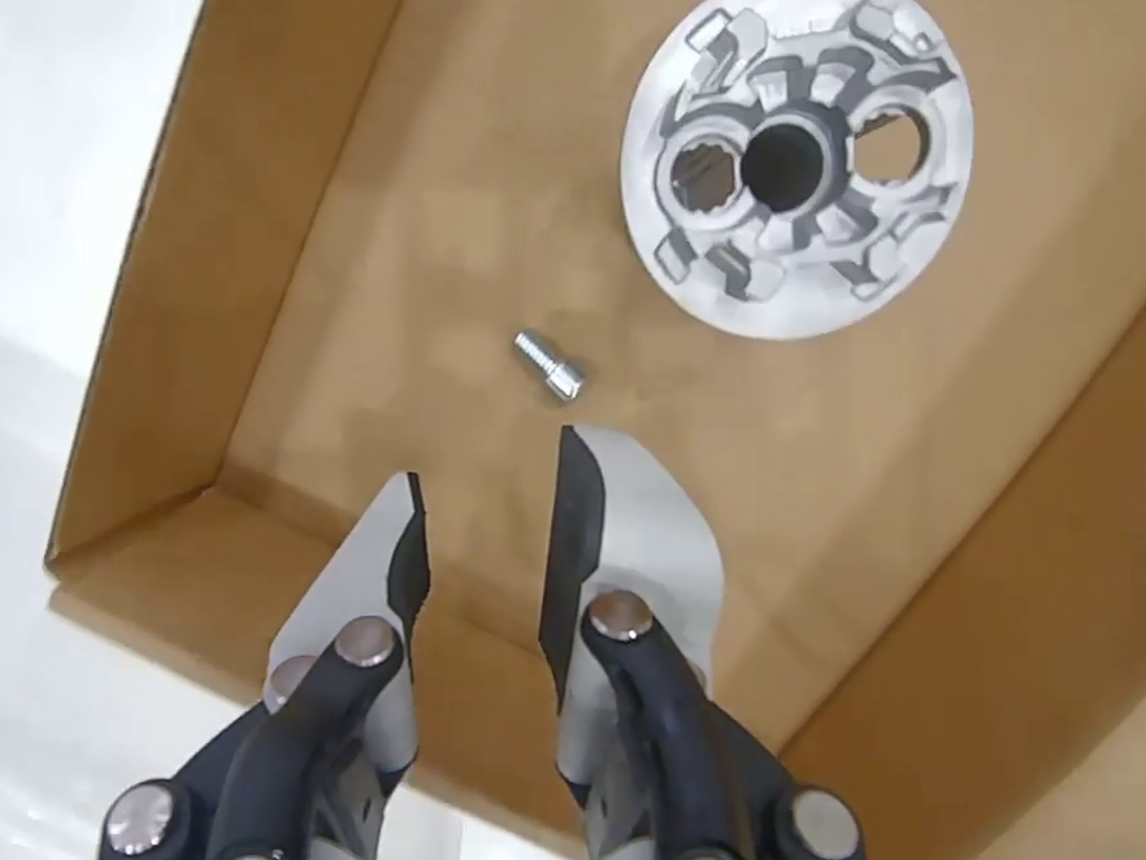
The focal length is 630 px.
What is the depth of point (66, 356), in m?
0.19
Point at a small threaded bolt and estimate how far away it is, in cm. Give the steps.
Location: (564, 379)
Opposite edges: (518, 332), (579, 393)
Apparent size = √((579 − 518)² + (393 − 332)²) = 86 px
Real size ≈ 2.3 cm
Distance = focal length × real size / apparent size = 630 × 2.3 / 86 = 16.8 cm
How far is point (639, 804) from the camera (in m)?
0.07
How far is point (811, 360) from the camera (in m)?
0.17
